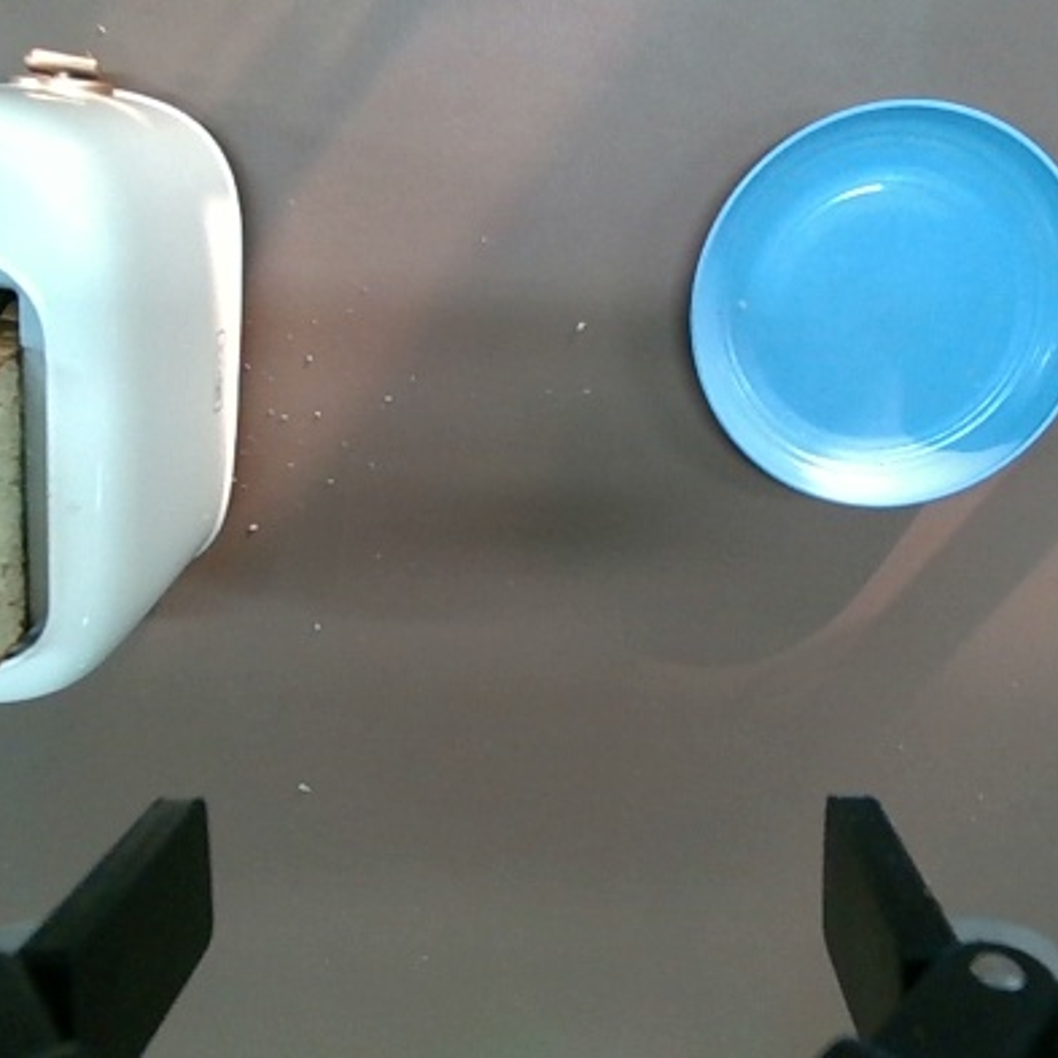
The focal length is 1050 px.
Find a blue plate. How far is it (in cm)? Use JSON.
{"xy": [897, 297], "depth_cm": 52.1}
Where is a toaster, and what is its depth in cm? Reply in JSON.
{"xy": [122, 302], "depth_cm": 36.0}
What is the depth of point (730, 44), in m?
0.488
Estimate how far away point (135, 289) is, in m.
0.368
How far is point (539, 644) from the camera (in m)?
0.569
